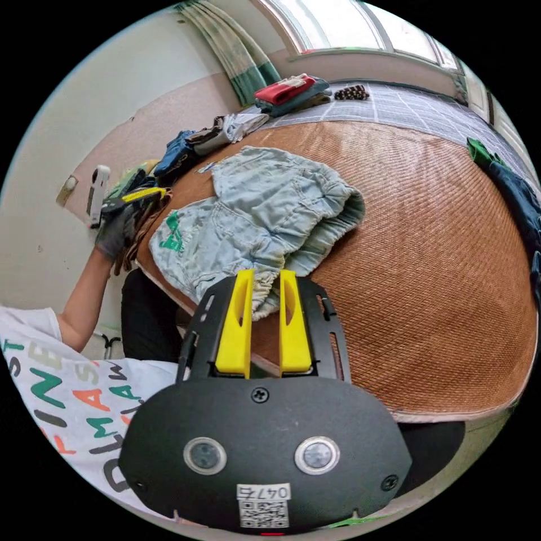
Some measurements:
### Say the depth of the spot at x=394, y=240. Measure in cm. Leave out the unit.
20.7

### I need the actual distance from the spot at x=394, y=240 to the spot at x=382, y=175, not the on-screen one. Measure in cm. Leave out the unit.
18.5

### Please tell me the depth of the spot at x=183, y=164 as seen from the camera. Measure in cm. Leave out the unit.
69.5

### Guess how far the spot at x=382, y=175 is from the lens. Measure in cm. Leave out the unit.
26.2

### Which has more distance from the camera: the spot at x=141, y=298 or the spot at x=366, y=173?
spot at x=141, y=298

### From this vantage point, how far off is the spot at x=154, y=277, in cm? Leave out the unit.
42.5

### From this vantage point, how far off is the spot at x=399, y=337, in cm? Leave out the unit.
15.9

